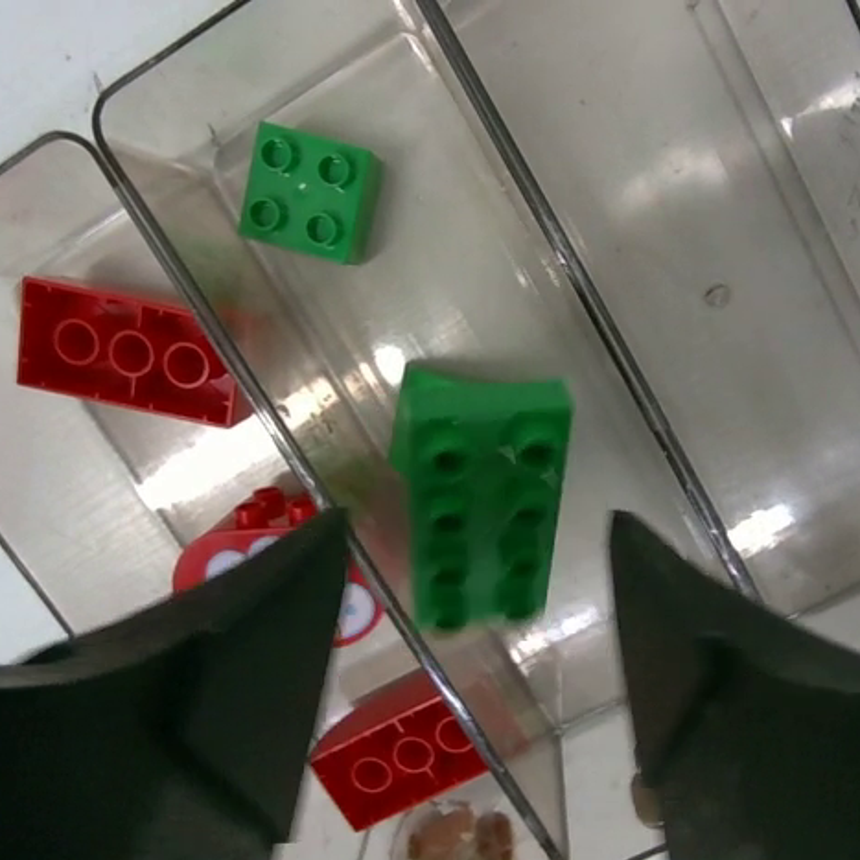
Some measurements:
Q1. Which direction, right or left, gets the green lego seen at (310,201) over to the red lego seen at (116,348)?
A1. left

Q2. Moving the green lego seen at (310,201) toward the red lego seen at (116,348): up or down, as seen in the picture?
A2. down

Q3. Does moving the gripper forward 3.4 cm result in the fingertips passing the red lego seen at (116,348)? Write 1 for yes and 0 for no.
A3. 0

